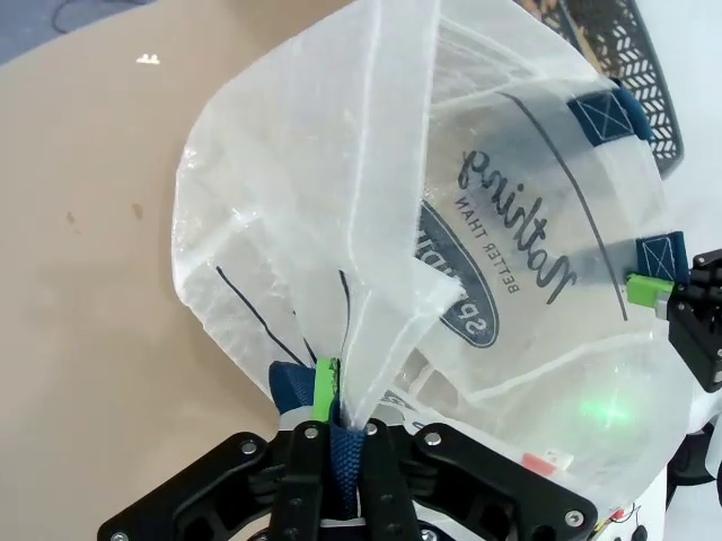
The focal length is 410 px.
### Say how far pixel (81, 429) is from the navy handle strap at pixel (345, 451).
Going straight from pixel (81, 429) to the navy handle strap at pixel (345, 451) covers 282 mm.

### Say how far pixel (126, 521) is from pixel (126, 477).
Going straight from pixel (126, 521) to pixel (126, 477) covers 272 mm.

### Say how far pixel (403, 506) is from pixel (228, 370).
Going straight from pixel (403, 506) to pixel (228, 370) covers 268 mm.

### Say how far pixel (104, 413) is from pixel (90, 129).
Going straight from pixel (104, 413) to pixel (90, 129) covers 230 mm.

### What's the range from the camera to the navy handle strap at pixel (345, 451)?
The depth of the navy handle strap at pixel (345, 451) is 101 mm.

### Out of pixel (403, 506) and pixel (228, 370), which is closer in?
Weighing pixel (403, 506) against pixel (228, 370) for camera distance, the nearer is pixel (403, 506).

